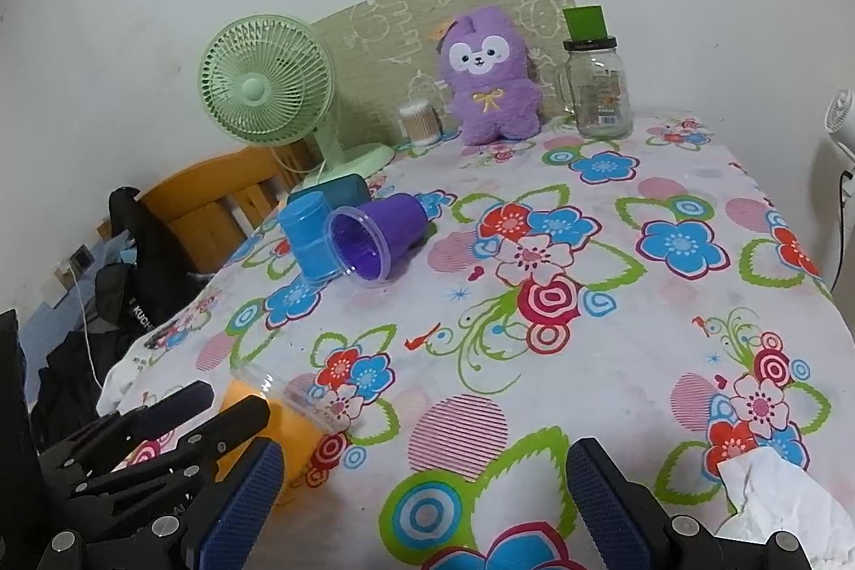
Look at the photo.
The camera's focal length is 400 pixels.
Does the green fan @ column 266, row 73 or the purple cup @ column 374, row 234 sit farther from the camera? The green fan
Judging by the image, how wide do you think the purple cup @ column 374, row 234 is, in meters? 0.093 m
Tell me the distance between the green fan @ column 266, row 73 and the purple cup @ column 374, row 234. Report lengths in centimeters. 34.8 cm
